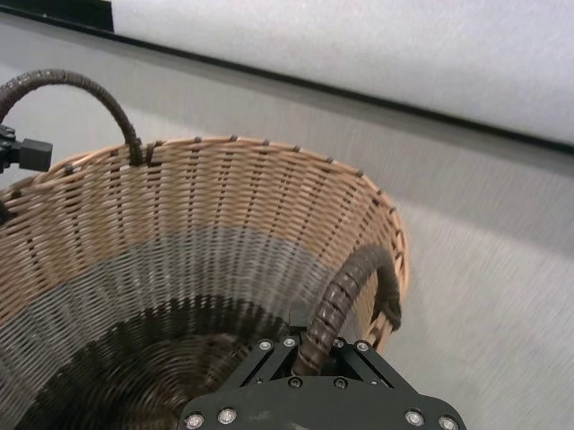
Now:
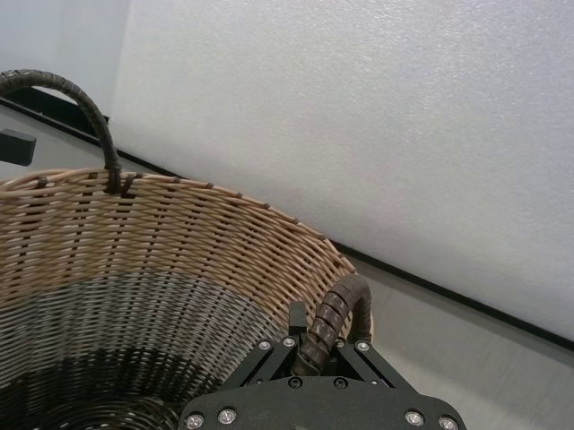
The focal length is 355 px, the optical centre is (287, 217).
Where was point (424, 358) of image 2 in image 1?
[497, 222]
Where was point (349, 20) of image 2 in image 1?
out of view
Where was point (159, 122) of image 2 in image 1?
out of view
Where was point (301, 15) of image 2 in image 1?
out of view
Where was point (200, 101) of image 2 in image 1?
out of view
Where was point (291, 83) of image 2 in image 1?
out of view
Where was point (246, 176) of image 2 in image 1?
[272, 38]
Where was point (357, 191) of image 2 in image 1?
[409, 28]
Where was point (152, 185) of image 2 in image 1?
moved
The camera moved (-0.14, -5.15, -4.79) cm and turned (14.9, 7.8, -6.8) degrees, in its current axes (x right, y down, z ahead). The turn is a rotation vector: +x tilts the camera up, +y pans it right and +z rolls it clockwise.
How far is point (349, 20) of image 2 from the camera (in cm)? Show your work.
Match in image 1: out of view, so can't triangulate
Estimated depth ≈ 46.6 cm
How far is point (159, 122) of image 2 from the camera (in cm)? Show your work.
Match in image 1: out of view, so can't triangulate
Estimated depth ≈ 61.7 cm
